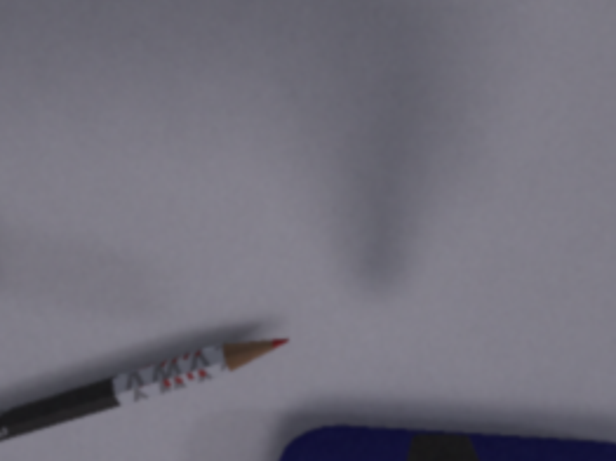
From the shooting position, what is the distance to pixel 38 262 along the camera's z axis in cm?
13.6

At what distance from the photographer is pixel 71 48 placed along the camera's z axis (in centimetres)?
11.5

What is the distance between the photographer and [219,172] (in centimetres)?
13.1

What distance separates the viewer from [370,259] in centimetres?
14.6

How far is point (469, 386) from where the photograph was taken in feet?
0.550

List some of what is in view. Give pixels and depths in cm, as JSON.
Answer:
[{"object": "pencil", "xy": [114, 391], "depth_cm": 14.8}]

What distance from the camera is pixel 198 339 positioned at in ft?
0.496

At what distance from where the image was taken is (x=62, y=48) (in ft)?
0.378

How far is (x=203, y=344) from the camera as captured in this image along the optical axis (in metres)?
0.152
